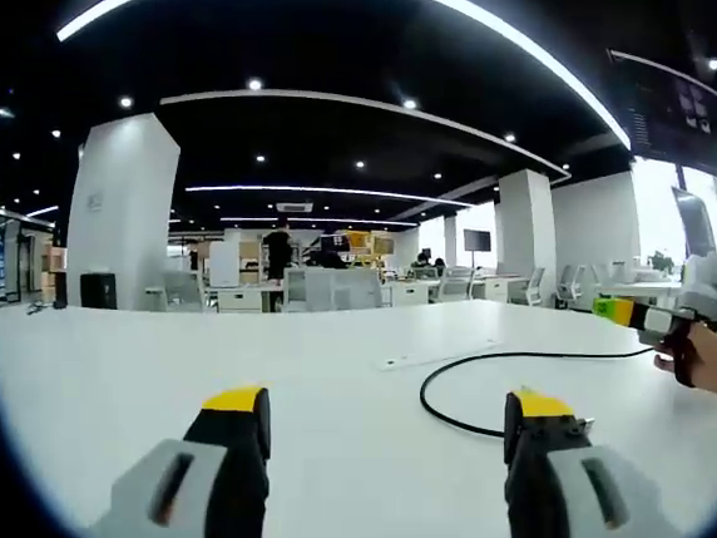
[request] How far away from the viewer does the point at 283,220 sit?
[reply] Looks like 5.20 metres.
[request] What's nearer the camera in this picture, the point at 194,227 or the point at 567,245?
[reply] Should be the point at 567,245.
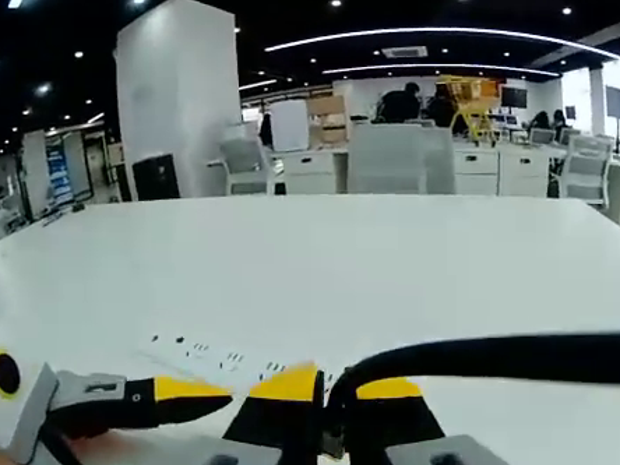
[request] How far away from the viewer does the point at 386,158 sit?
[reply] Looks like 1.17 metres.
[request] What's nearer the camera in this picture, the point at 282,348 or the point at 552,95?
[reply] Should be the point at 282,348.
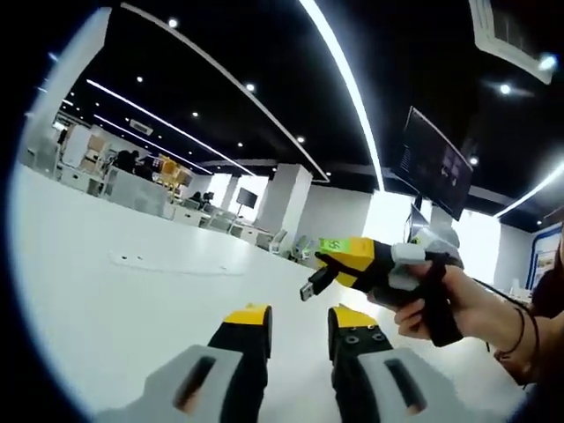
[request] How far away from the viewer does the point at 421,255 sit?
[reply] Looks like 0.14 metres.
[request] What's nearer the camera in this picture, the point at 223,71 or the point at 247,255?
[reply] Should be the point at 247,255.
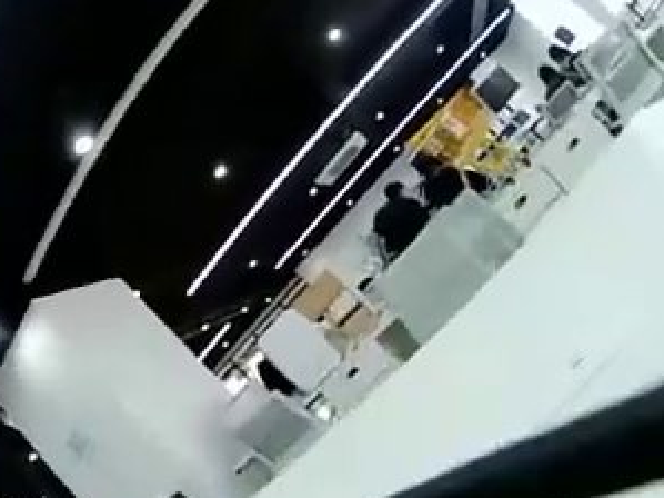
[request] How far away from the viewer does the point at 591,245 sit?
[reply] Looks like 0.52 metres.
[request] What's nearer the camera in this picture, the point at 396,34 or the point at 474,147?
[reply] Should be the point at 474,147.
